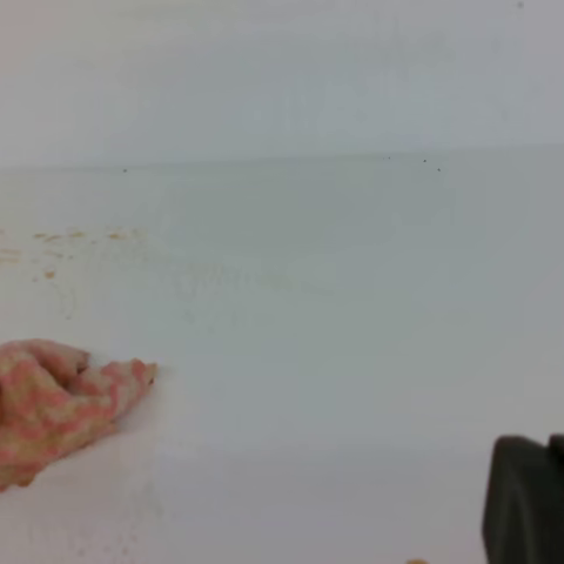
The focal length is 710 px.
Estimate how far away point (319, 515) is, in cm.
31.3
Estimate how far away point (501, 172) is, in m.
0.571
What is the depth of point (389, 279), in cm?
45.7
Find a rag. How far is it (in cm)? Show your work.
Pixel: (26, 405)
Opposite edges: (17, 341), (61, 458)
Apparent span = sqrt((61 - 17)**2 + (458 - 341)**2) = 125 px
True span ~ 6.0 cm
Distance = focal length * true span / apparent span = 710 * 6.0 / 125 = 34.1 cm
